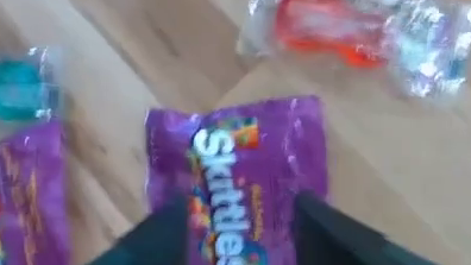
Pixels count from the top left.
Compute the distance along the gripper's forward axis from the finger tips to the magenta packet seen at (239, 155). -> about 4.3 cm
